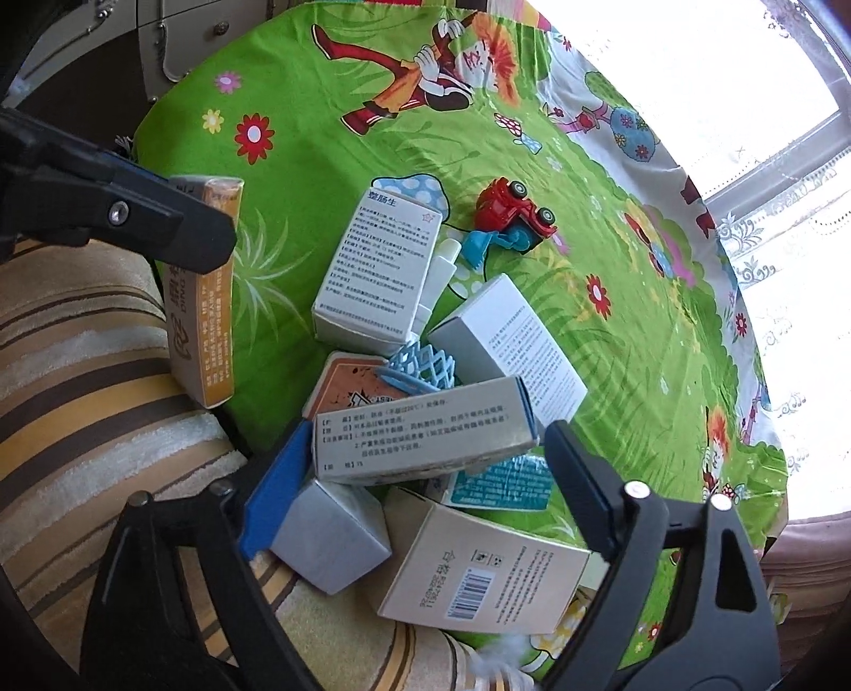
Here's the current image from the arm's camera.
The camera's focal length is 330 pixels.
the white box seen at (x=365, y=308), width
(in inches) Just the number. 1.5
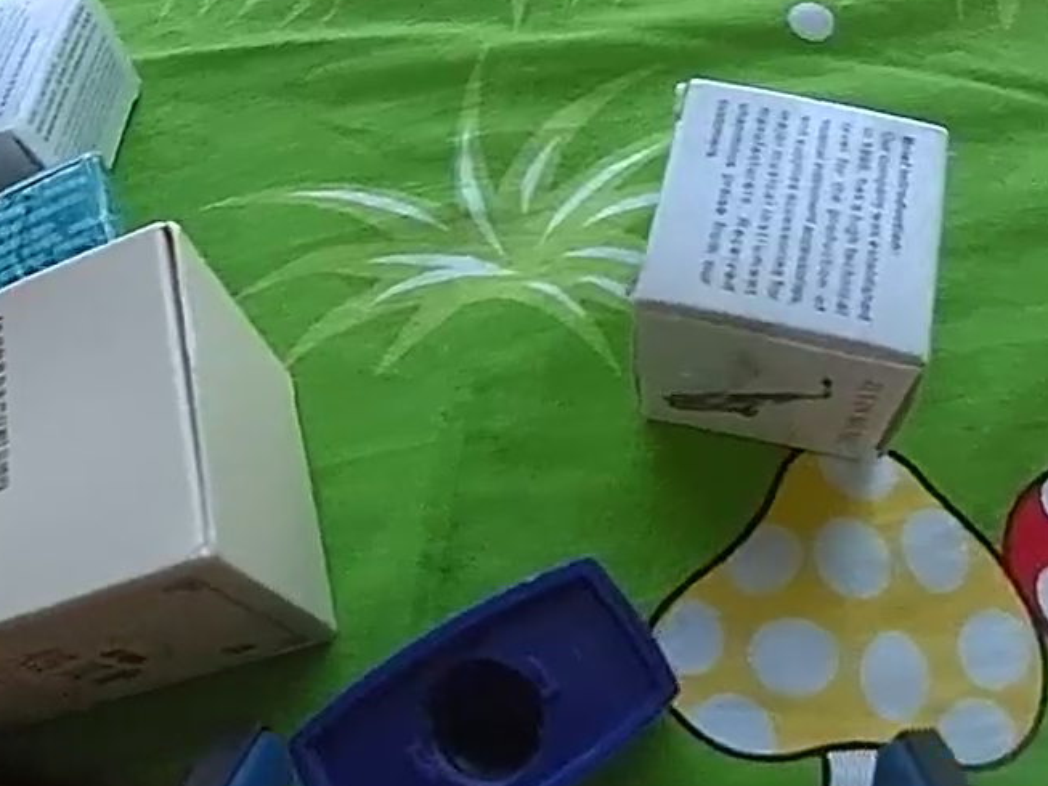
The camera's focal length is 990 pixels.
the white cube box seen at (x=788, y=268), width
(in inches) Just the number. 1.5
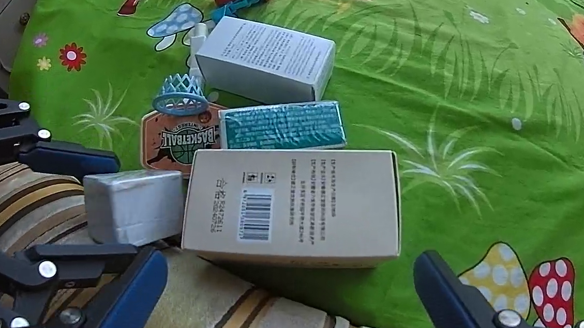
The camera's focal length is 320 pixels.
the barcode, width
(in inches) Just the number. 0.5
